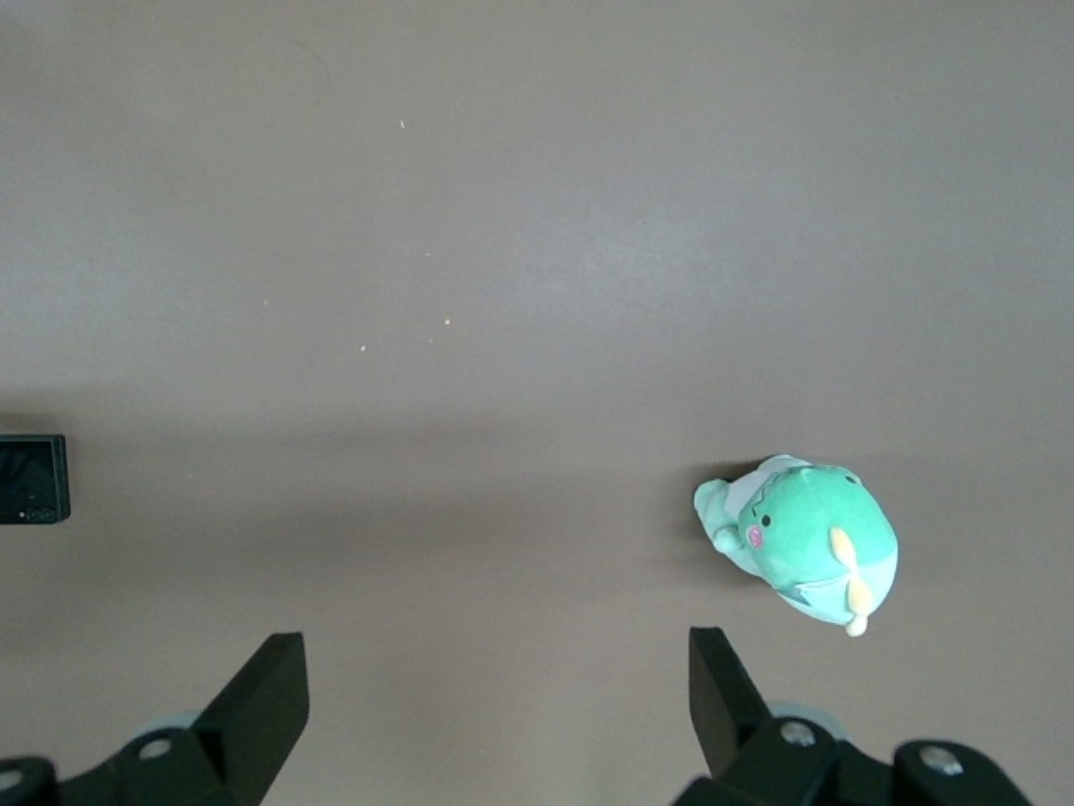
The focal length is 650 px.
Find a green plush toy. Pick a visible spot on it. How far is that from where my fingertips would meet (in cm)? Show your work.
Where the fingertips would meet: at (498, 642), depth ≈ 16.4 cm
Green plush toy: at (799, 524), depth ≈ 44.5 cm
Ahead = object depth − fingertip depth = 44.5 − 16.4 = 28.1 cm
Right of the fingertips ≈ 18.9 cm
Down from the fingertips ≈ 2.2 cm
Straight-line distance = √(ahead² + right² + down²) = √(28.1² + 18.9² + 2.2²) = 33.9 cm
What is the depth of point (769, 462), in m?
0.592
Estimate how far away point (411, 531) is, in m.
0.621
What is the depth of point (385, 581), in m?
0.627
